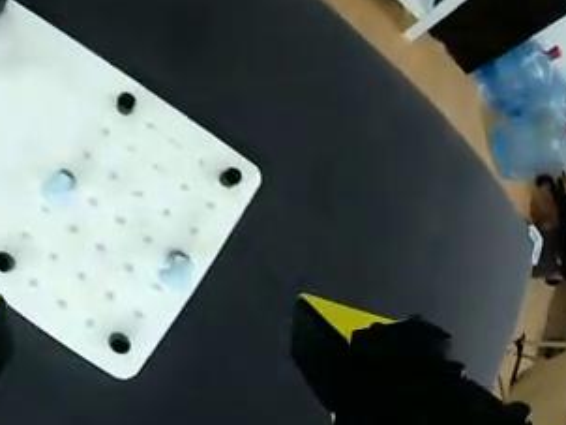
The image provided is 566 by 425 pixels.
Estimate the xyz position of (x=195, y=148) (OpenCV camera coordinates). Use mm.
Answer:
(-54, -40, 243)

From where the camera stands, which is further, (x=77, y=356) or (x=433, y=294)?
(x=433, y=294)

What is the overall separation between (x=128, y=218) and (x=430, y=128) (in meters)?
0.28

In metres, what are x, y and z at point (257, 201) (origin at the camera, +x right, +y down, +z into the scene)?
(-0.017, -0.007, 0.264)

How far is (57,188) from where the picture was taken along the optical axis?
0.19 m

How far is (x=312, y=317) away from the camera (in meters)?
0.10

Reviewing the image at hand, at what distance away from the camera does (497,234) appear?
39.4cm

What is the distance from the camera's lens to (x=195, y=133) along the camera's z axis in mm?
244

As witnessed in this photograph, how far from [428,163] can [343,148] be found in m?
0.10

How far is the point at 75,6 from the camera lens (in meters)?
0.22

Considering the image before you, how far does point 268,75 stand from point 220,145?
7.3cm

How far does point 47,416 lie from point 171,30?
27.3cm

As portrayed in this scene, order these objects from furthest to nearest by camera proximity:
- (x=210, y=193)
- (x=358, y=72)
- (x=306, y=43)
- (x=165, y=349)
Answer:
1. (x=358, y=72)
2. (x=306, y=43)
3. (x=210, y=193)
4. (x=165, y=349)

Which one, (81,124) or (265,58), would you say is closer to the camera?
(81,124)

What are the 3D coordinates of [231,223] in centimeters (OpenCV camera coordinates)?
(-3.2, 0.7, 24.8)

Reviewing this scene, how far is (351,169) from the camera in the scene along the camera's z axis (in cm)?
30.5

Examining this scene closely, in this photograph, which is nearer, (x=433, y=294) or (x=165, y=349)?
(x=165, y=349)

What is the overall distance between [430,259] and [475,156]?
0.444ft

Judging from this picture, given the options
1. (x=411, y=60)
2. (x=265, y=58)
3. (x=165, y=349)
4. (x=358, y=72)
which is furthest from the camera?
(x=411, y=60)

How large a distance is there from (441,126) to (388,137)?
0.268 feet

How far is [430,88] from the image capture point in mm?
1536

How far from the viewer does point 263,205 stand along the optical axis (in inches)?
10.45

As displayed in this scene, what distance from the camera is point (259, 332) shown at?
0.830ft
